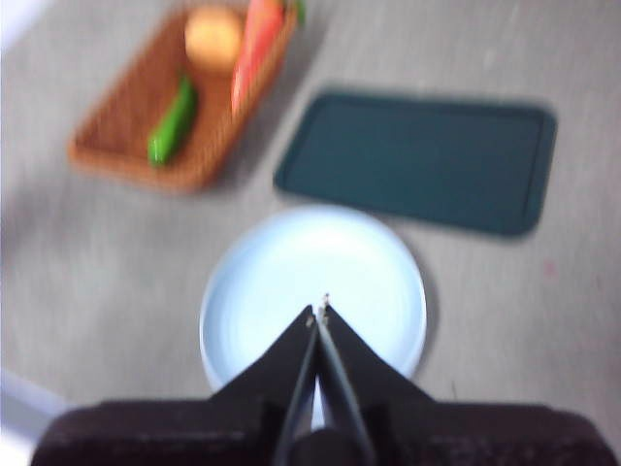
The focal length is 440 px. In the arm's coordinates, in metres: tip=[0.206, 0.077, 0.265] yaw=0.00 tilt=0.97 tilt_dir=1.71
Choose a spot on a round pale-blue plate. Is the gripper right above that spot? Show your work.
Round pale-blue plate: pixel (252, 292)
Spot straight below the gripper: (383, 455)
Error right in the image ≈ -0.116 m
Error up in the image ≈ 0.142 m
Image right, in the arm's axes = (cos(yaw), sin(yaw)) = (cos(0.00), sin(0.00)) = (1.000, 0.000)
Image up, in the arm's axes = (-sin(yaw), cos(yaw)) = (0.000, 1.000)
Move = error right × image right + error up × image up = -0.116 × (1.000, 0.000) + 0.142 × (0.000, 1.000) = (-0.116, 0.142) m
Goal = tip + move = (0.206, 0.077) + (-0.116, 0.142) = (0.090, 0.219) m
Length of the move = √((-0.116)² + 0.142²) = 0.183 m
Lined up (within 0.02 m)? 0.183 ≥ 0.02, so no
